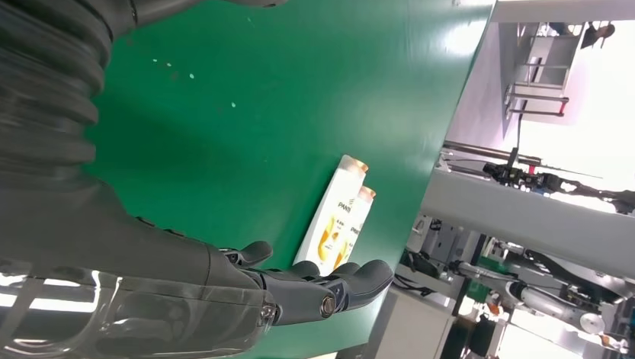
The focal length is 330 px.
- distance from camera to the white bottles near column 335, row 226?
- Around 17.8 in.
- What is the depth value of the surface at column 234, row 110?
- Somewhere near 12.1 in.
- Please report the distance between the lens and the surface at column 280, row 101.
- 13.8 in from the camera.
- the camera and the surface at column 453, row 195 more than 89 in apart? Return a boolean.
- False
